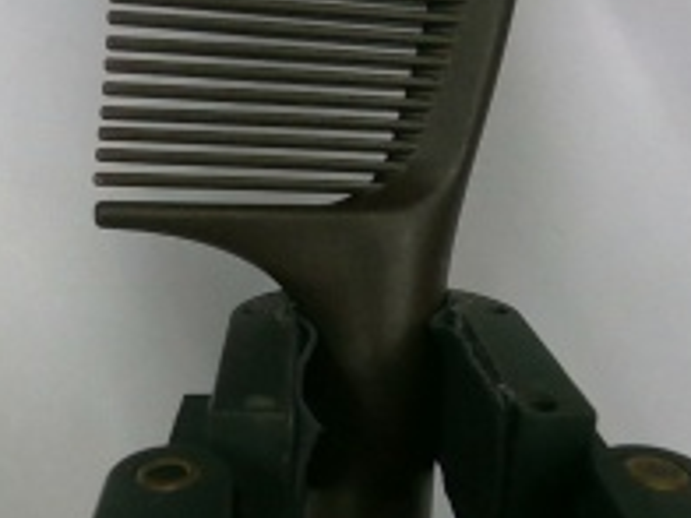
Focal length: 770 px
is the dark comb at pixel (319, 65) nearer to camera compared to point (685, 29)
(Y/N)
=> Y
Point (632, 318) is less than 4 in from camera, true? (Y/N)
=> N
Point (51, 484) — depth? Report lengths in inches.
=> 5.2 in
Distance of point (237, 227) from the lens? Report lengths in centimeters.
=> 9.3 cm
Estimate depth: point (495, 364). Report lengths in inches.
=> 3.2 in
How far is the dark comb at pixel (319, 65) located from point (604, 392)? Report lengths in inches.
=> 3.6 in
